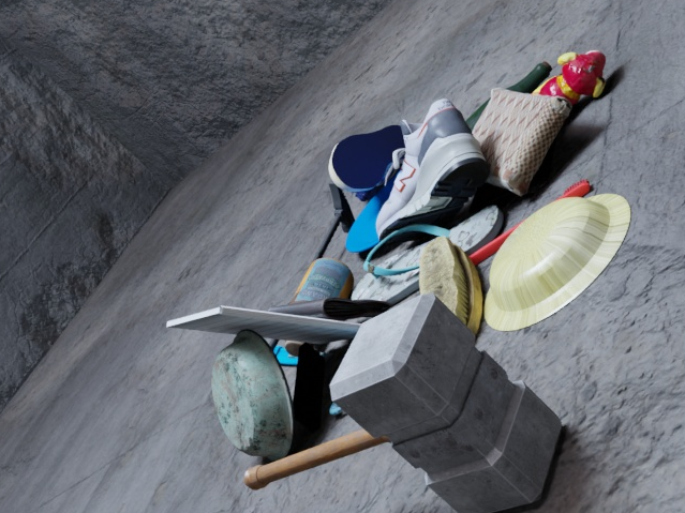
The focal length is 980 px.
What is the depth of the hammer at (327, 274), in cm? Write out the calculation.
Edges: (338, 187), (275, 354)
Actual size across the line of sight ~ 26.8 cm
Apparent size = sqrt((338 - 275)**2 + (354 - 187)**2) = 178 px
Depth = focal length * actual size / apparent size = 980 * 26.8 / 178 = 147.6 cm
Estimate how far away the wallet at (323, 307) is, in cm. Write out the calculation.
Edges: (272, 309), (388, 309)
Actual size across the line of sight ~ 14.1 cm
Apparent size = 388 - 272 = 116 px
Depth = focal length * actual size / apparent size = 980 * 14.1 / 116 = 119.1 cm
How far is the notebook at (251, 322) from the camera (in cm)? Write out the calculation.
Edges: (174, 318), (353, 338)
Actual size across the line of sight ~ 21.2 cm
Apparent size = sqrt((353 - 174)**2 + (338 - 318)**2) = 180 px
Depth = focal length * actual size / apparent size = 980 * 21.2 / 180 = 115.4 cm
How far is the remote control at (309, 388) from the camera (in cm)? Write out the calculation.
Edges: (311, 344), (307, 433)
Actual size across the line of sight ~ 10.6 cm
Apparent size = sqrt((311 - 307)**2 + (433 - 344)**2) = 89 px
Depth = focal length * actual size / apparent size = 980 * 10.6 / 89 = 116.7 cm
